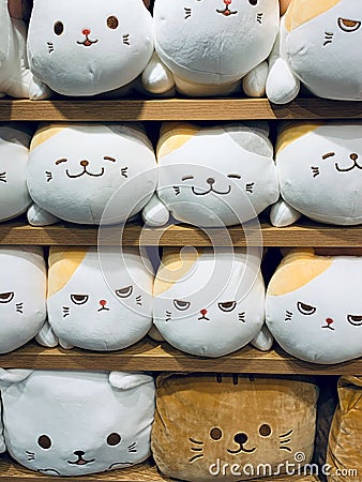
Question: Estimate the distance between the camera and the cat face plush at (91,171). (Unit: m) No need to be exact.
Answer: 1.8 m.

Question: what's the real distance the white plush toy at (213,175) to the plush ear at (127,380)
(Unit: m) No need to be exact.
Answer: 0.4 m.

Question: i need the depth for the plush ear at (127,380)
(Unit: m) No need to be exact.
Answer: 1.9 m.

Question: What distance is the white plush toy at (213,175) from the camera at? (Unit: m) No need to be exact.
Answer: 1.8 m.

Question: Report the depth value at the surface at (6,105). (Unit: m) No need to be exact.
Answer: 1.8 m.

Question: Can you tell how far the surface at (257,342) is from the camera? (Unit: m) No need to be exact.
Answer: 1.9 m.

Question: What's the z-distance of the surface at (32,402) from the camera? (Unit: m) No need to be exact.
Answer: 2.0 m.

